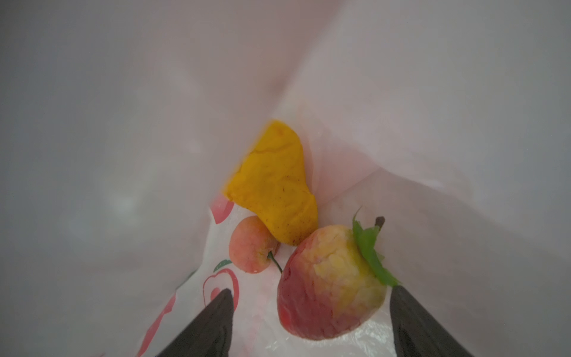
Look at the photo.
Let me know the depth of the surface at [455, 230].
Depth: 11.0 centimeters.
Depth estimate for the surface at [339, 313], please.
Looks like 10.2 centimeters.
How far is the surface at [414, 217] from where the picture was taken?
The camera is 12.1 centimeters from the surface at [414, 217].
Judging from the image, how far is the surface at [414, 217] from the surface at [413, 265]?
I get 2.6 centimeters.
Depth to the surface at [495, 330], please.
Somewhere near 9.4 centimeters.
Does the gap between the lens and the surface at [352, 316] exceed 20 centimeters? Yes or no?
no
